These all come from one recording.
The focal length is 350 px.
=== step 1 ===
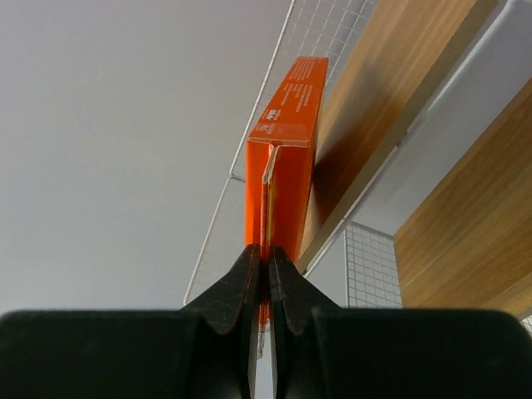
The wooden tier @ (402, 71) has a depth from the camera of 19 cm.
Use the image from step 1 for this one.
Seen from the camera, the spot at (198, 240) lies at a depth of 57 cm.
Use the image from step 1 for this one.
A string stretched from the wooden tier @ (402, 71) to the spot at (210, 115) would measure 27 cm.
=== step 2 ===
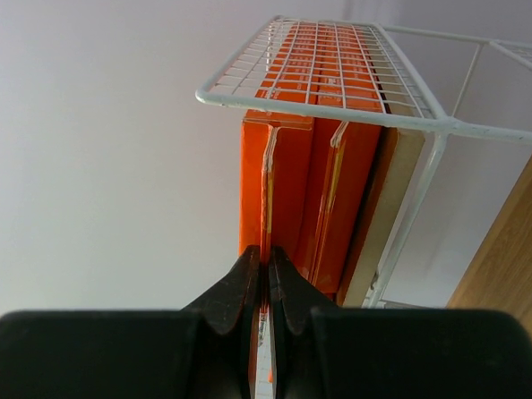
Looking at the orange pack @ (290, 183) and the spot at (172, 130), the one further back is the spot at (172, 130).
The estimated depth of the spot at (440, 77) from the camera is 30 cm.
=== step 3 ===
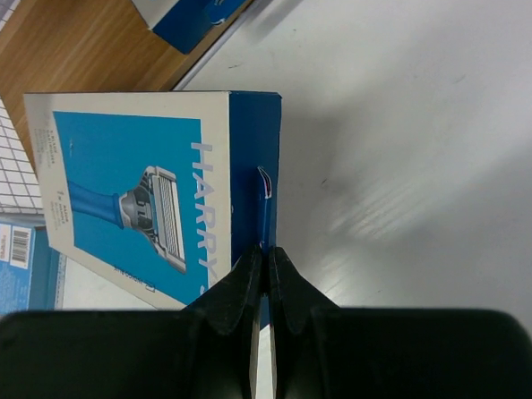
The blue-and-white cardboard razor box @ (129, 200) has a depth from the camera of 17 cm.
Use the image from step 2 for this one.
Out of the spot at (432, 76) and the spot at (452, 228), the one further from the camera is the spot at (452, 228).
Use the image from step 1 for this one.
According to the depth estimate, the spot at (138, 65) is 39 cm from the camera.
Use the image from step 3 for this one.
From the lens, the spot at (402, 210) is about 19 cm away.
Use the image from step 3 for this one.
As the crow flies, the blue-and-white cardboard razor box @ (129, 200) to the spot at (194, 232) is 5 cm.
